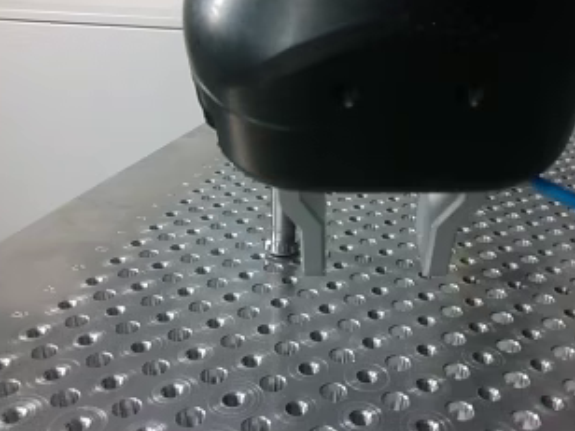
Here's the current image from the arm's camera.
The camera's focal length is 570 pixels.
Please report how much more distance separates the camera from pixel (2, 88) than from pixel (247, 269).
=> 109cm
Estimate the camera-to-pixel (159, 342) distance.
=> 21cm
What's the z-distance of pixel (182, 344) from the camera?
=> 21cm
